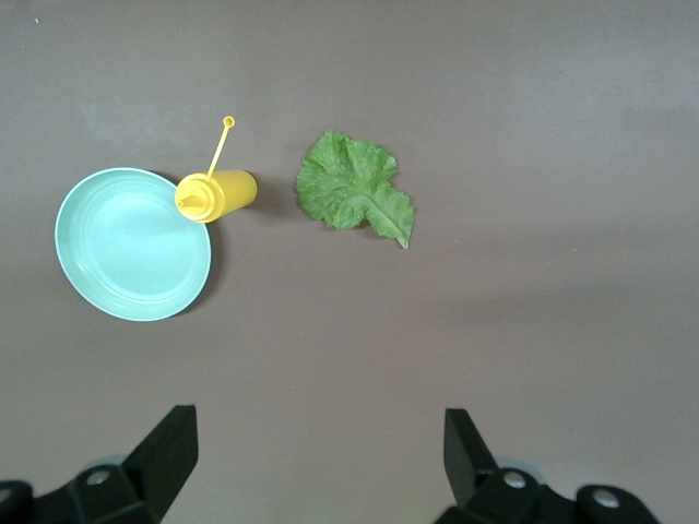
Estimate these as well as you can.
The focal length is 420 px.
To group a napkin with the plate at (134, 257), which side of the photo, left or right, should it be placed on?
Left
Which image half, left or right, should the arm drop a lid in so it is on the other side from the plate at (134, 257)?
Right
